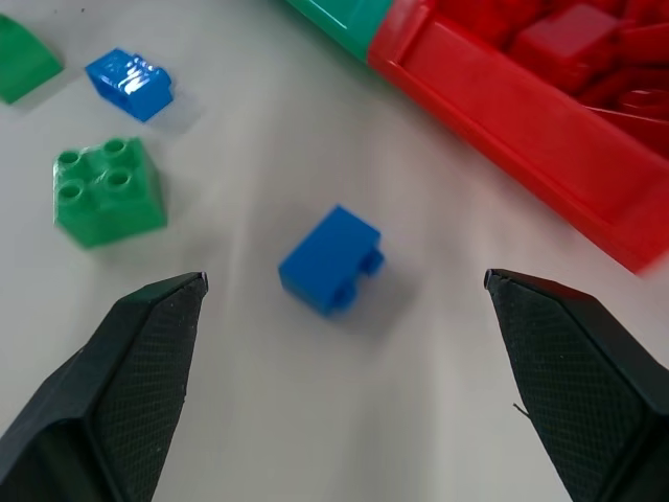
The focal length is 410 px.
Question: Camera distance of the point at (x=454, y=263)? Measure in inches. Reply in plain English.
Answer: The range from the camera to the point at (x=454, y=263) is 5.9 inches.

Question: How far does the camera sit from the point at (x=517, y=165)? Measure in inches. Reply in plain English.
Answer: The distance from the camera to the point at (x=517, y=165) is 5.4 inches.

Question: is the point at (x=275, y=248) more distant from the lens than the point at (x=352, y=369)
True or false?
Answer: True

Question: Range to the point at (x=306, y=243)? Measure in inches. Reply in plain English.
Answer: Looking through the camera, the point at (x=306, y=243) is about 5.4 inches away.

Question: Say the depth of the point at (x=637, y=254). Measure in inches. Reply in plain English.
Answer: In camera coordinates, the point at (x=637, y=254) has a depth of 4.7 inches.

